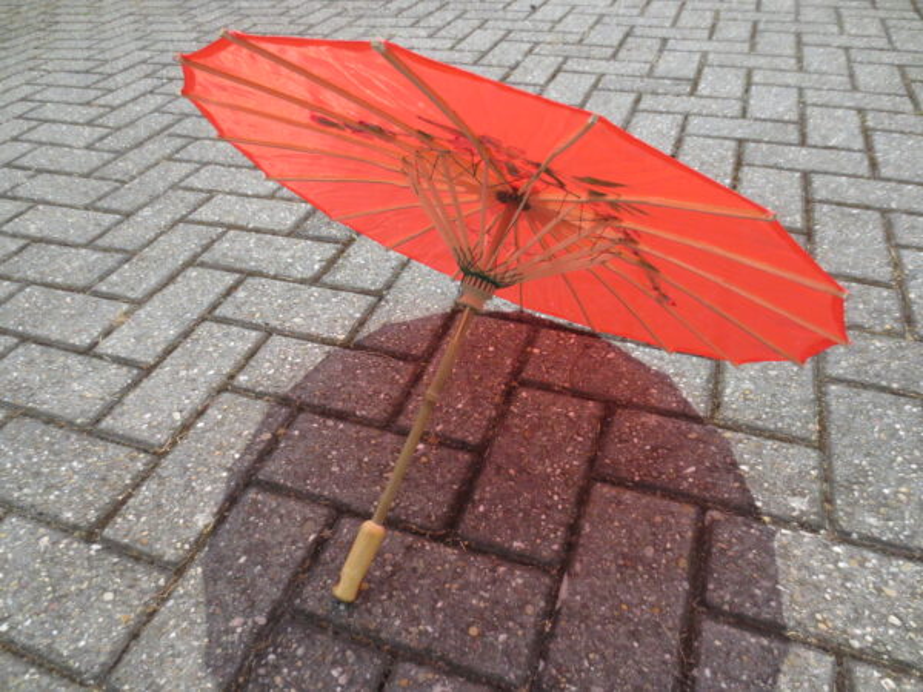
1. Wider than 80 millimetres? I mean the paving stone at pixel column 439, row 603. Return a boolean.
true
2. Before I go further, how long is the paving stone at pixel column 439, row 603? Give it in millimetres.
It's about 214 millimetres long.
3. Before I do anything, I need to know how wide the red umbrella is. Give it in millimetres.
Best guess: 593 millimetres.
